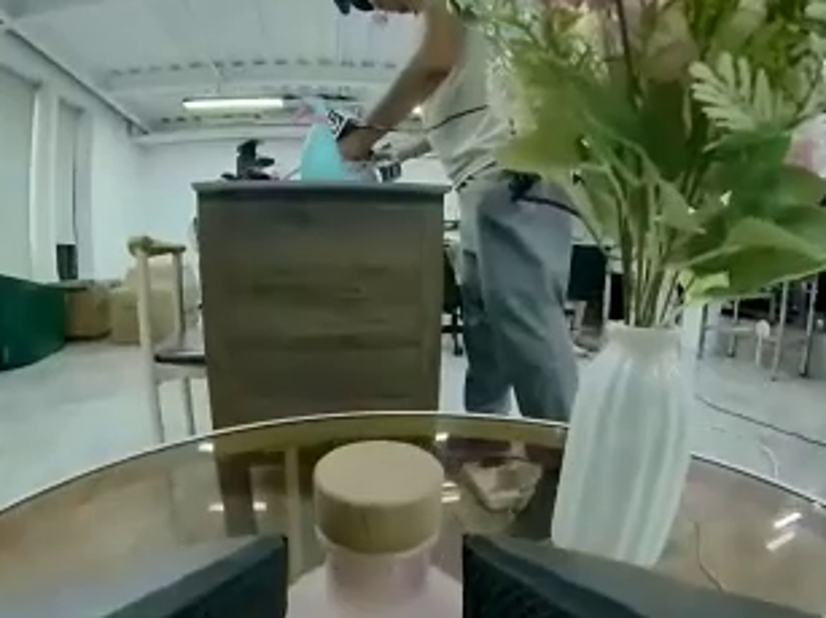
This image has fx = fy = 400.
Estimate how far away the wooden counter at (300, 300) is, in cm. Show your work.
Real span: about 44.7 cm
Opposite edges: (204, 306), (440, 293)
Span in pixels = sqrt((440 - 204)^2 + (306 - 293)^2) = 236 px
Distance from the camera = focal length * real span / span in pixels = 400 * 44.7 / 236 = 75.8 cm
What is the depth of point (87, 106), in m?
3.514
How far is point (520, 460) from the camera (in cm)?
34.7
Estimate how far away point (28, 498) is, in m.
0.220
